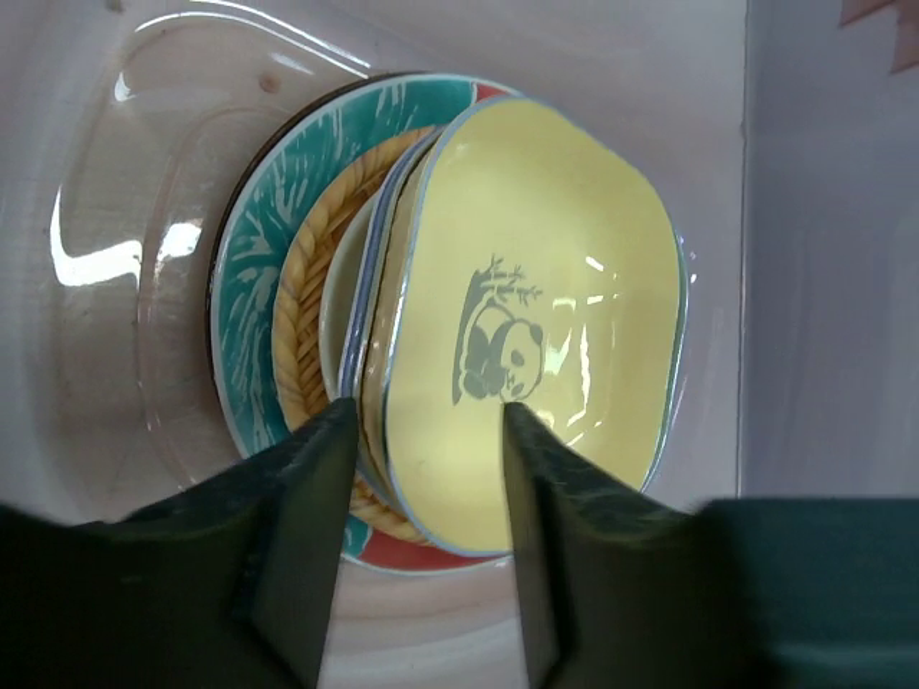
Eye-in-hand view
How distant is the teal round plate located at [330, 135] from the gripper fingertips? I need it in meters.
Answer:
0.123m
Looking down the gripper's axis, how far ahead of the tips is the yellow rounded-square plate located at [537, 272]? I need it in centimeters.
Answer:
8.0cm
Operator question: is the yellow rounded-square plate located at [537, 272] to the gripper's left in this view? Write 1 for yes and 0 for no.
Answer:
0
